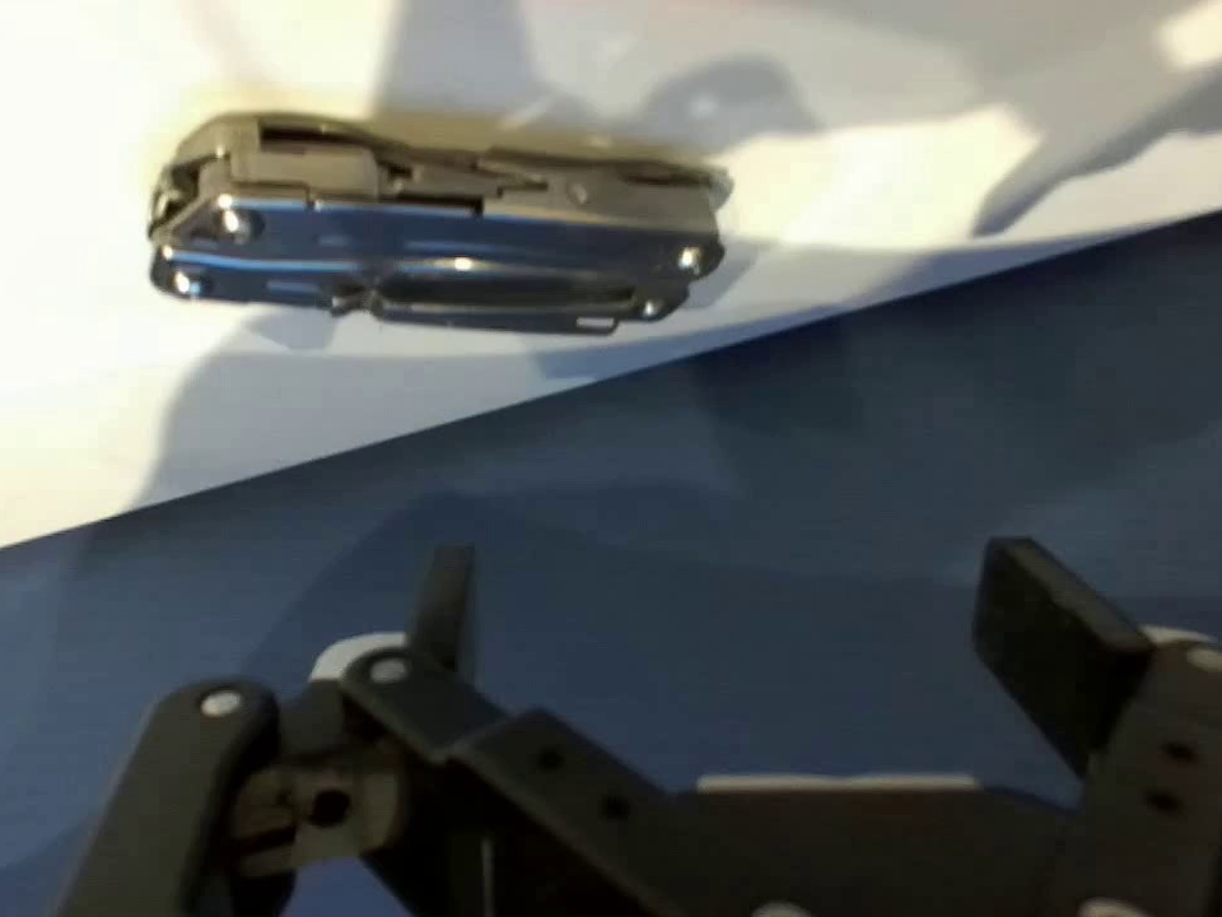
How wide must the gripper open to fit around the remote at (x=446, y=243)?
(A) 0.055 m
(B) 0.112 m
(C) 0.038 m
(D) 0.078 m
C

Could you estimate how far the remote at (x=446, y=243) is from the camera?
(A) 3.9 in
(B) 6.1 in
B

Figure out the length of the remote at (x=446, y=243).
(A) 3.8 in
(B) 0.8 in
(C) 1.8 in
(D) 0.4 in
A

